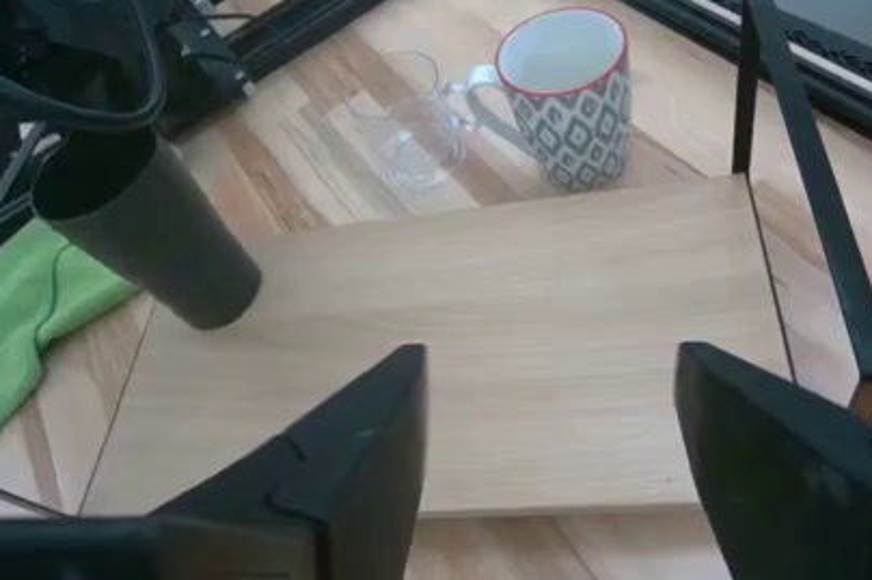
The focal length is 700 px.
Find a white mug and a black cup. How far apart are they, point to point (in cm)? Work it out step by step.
White mug: pixel (557, 72), depth ≈ 45.8 cm
Black cup: pixel (121, 201), depth ≈ 35.9 cm
Offset in the image plane ≈ 25.2 cm
Depth offset = 45.8 - 35.9 = 9.9 cm
Total distance = sqrt(offset in the image plane^2 + depth offset^2) = sqrt(25.2^2 + 9.9^2) = 27.1 cm
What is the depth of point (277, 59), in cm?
70.1
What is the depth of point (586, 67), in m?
0.45
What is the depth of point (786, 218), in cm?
45.3
